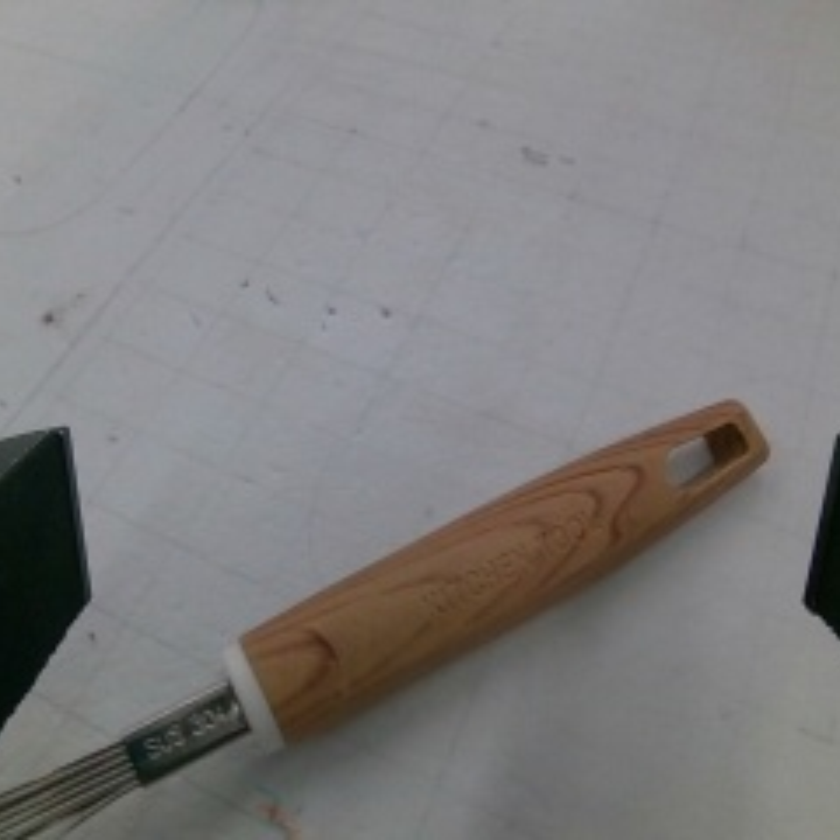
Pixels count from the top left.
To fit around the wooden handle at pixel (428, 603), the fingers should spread 2 cm.
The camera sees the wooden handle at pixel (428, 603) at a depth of 13 cm.
